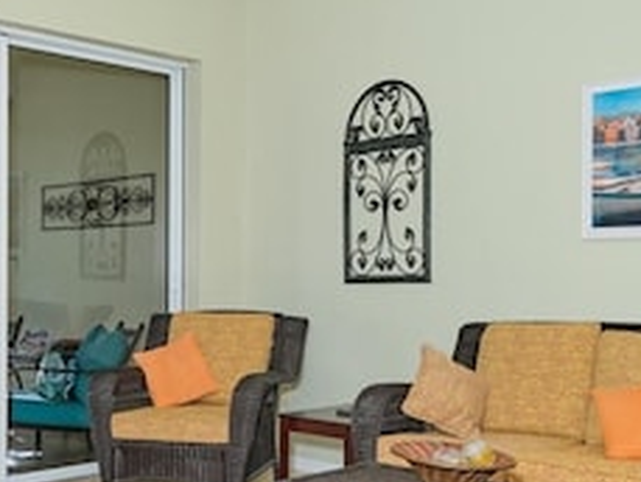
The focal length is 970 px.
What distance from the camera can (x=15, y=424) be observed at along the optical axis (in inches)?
193

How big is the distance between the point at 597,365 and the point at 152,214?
2732mm

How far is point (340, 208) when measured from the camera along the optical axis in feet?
17.0

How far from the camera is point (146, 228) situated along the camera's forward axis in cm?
551

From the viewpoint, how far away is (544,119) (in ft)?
14.5

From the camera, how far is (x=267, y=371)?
4743 mm

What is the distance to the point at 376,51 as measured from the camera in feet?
16.6

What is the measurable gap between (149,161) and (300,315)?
1.24 metres

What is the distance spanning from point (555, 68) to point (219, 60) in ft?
6.81

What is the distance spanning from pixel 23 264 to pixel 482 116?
2399 mm

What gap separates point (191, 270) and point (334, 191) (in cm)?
98

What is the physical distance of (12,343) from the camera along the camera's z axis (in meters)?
4.83

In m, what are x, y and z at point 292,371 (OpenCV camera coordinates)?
(-0.14, 0.64, 4.75)

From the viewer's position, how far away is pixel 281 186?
18.1 feet

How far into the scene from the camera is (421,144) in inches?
191

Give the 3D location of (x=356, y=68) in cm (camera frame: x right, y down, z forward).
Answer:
(19, -92, 514)

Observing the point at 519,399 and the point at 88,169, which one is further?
the point at 88,169

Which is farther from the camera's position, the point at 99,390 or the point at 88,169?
the point at 88,169

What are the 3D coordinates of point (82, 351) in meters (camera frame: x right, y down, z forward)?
(-1.27, 0.58, 5.10)

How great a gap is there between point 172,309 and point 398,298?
1429 millimetres
